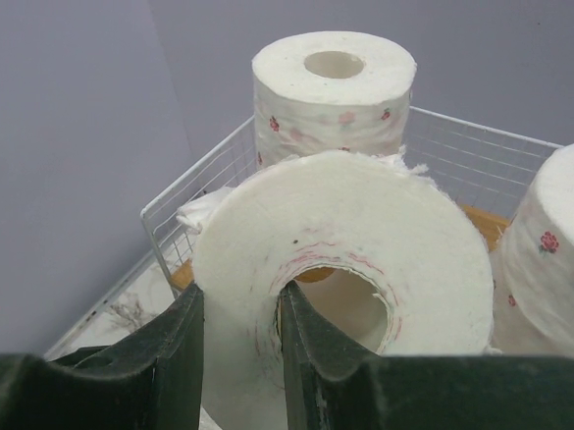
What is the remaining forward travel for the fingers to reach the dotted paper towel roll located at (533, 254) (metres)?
0.018
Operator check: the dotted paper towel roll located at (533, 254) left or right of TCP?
right
